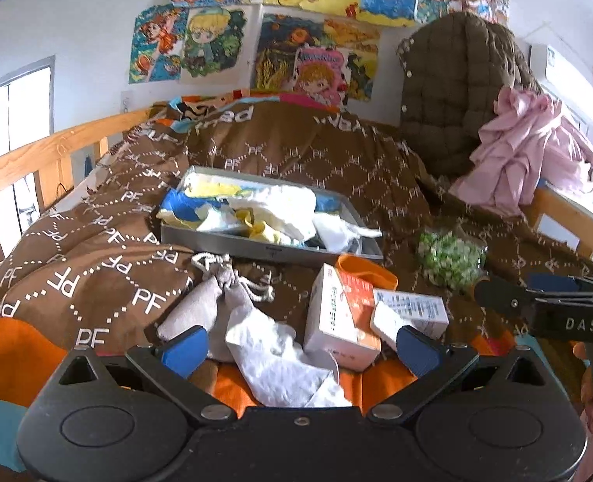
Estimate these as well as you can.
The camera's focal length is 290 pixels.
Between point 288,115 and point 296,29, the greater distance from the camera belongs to point 296,29.
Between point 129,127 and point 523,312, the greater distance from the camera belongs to point 129,127.
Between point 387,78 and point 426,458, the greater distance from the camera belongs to point 387,78.
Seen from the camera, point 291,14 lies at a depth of 0.949 m.
